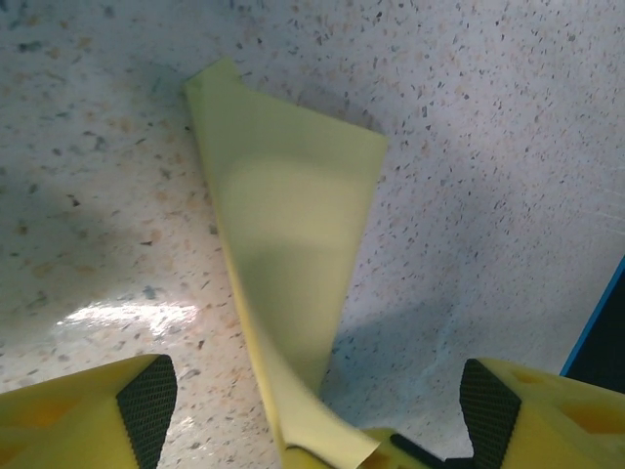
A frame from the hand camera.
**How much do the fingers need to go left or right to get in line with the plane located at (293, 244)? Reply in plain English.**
It's 0.009 m left.

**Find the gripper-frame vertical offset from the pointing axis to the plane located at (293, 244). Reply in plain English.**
Move 0.008 m up.

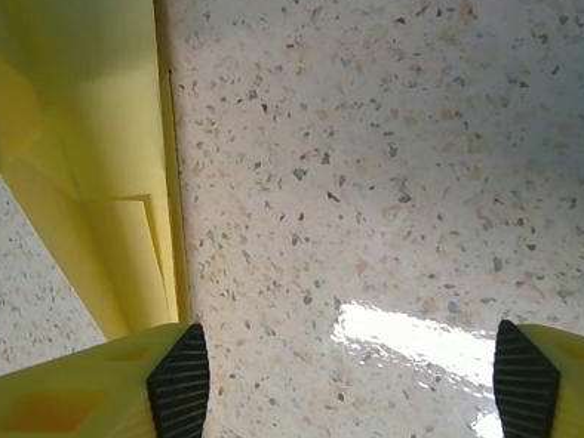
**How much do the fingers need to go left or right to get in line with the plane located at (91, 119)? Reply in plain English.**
It's 0.088 m left.

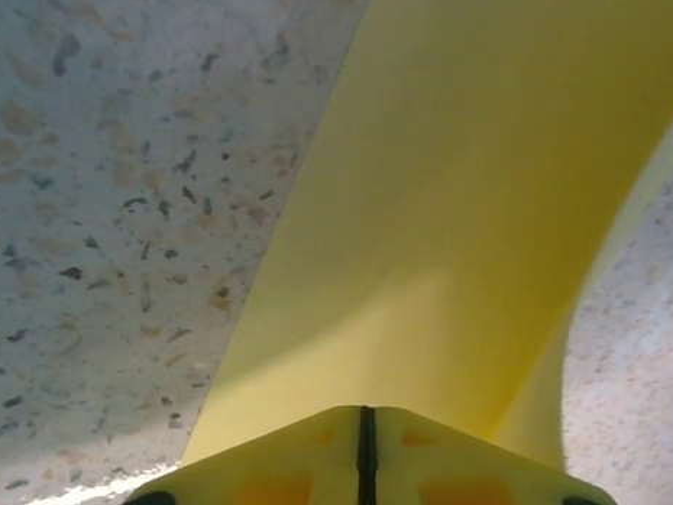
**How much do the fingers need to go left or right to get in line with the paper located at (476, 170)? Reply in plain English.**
It's 0.021 m right.

